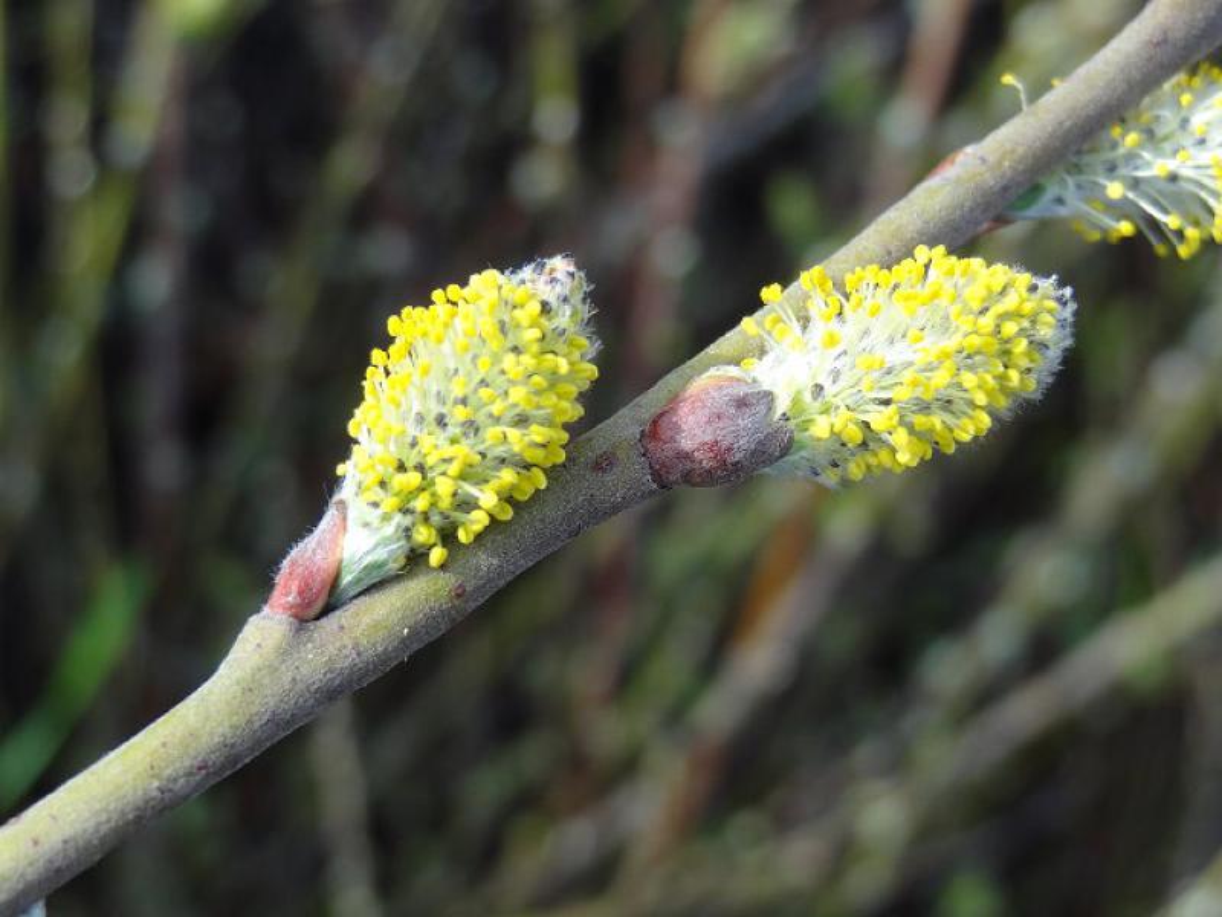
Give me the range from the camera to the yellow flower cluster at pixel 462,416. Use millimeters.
roughly 111mm
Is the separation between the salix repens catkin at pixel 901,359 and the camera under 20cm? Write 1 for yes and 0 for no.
1
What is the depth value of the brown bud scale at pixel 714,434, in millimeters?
roughly 110mm
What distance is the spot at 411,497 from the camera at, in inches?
roughly 4.4in
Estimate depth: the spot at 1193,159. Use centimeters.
roughly 13.1cm
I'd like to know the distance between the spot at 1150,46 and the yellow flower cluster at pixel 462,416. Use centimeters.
roughly 4.7cm
